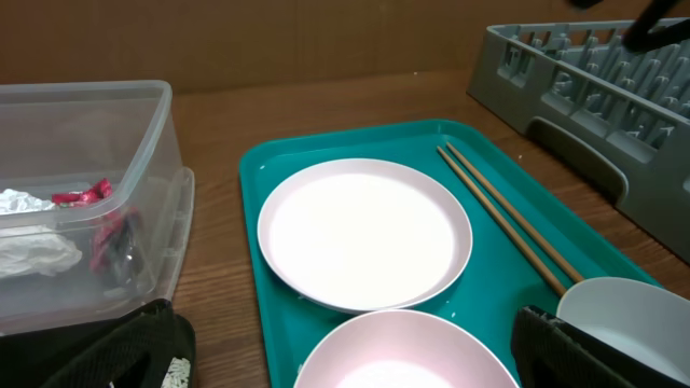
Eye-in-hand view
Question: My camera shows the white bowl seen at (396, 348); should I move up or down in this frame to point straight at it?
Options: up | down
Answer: down

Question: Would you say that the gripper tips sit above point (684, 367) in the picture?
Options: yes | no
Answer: yes

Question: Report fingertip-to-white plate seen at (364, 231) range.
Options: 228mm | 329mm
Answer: 228mm

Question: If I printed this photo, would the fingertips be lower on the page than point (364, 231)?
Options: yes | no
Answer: yes

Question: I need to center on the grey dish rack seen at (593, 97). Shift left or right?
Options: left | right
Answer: right

